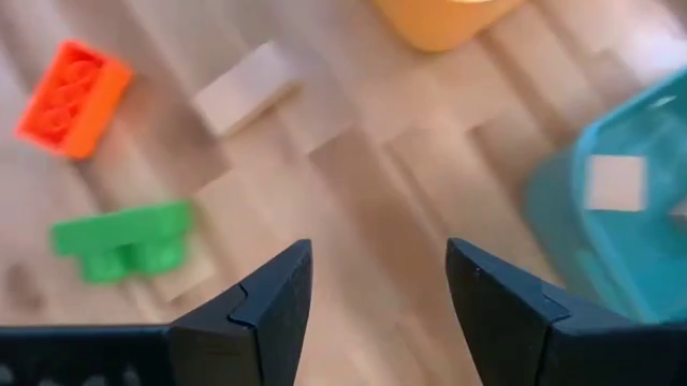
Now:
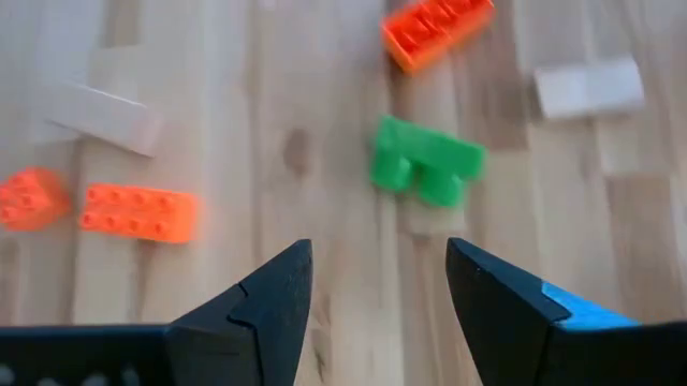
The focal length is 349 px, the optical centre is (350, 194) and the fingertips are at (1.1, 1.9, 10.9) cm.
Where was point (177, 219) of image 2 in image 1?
out of view
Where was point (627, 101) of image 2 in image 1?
[284, 81]
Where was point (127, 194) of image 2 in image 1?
out of view
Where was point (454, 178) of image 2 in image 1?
[152, 245]
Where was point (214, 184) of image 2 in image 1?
out of view
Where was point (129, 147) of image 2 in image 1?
out of view
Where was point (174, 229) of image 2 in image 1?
out of view
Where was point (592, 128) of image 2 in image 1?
[277, 115]
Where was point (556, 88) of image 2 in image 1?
[216, 102]
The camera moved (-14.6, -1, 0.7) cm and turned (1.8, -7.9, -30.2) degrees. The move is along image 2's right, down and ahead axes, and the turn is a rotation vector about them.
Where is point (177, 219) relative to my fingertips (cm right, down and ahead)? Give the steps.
Same point in image 1: out of view, so can't triangulate
Estimated depth ≈ 22.0 cm
Right of the camera = (x - centre x) · depth / focal length = (177 - 350) · 22.0 / 349 = -10.9 cm
Down from the camera = (y - centre y) · depth / focal length = (219 - 194) · 22.0 / 349 = 1.6 cm
Offset = (right, down, depth) - fingertips = (-10.9, 1.6, 22.0) - (1.1, 1.9, 10.9) = (-12.0, -0.3, 11.1) cm
Between the fingers? no
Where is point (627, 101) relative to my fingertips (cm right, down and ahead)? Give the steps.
Same point in image 1: (284, 81)
Lens distortion: small
Corrected for the turn = (284, 81) rotated by (-1.8, 7.9, 30.2) degrees = (393, 88)
Parallax in x = 393 - 627 = -234 px
Pixels from centre = 393 - 350 = 43 px
Depth = (focal length · move right - pixels from centre · move ahead) / parallax = (349 · (-14.6) - 43 · 0.7) / (-234) = (-5095.4 - 30.1) / (-234) = -5125.5 / (-234) = 21.9 cm
Right of the camera ≈ 17.6 cm
Down from the camera ≈ -5.9 cm
Offset = (right, down, depth) - fingertips = (17.6, -5.9, 21.9) - (1.1, 1.9, 10.9) = (16.5, -7.8, 11.0) cm
Between the fingers? no
